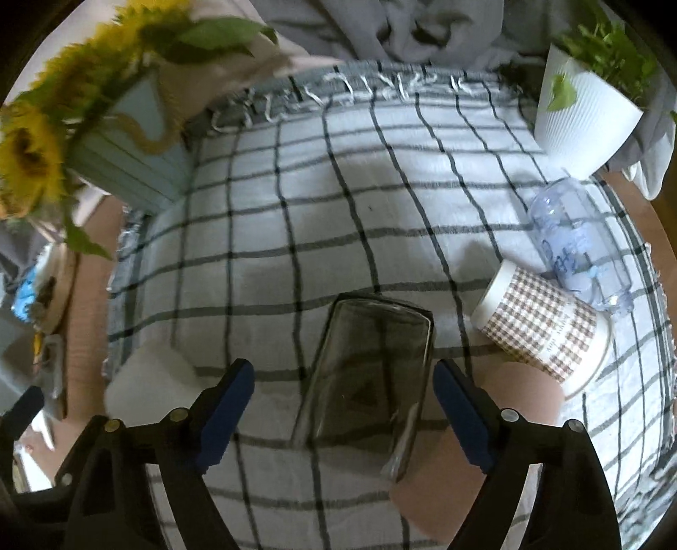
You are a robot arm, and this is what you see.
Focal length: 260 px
Operator: How far into the scene is the point at column 535, row 290, counting from the camera? Measure in centimeters. Format: JSON
Robot: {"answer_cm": 12.7}
Operator: how far between the point at column 143, row 273 and the point at column 535, row 290
Measure in centimeters. Format: JSON
Robot: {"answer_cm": 36.4}
Operator: From this vantage point, how far off is the point at column 487, row 332? Measure in centimeters. Format: JSON
Robot: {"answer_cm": 15.1}
Operator: Could you tell me how far apart the point at column 465, row 187 and the point at column 487, row 332 really are? Measure in centimeters. Format: JSON
Robot: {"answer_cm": 15.1}
Operator: Which is nearest the camera out of the point at column 367, row 171 and the point at column 399, row 284? Format: JSON
Robot: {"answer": "point at column 399, row 284"}
Operator: Where along the depth axis is the point at column 465, row 187, counting from the camera? Measure in centimeters. Format: JSON
Robot: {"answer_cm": 22.3}
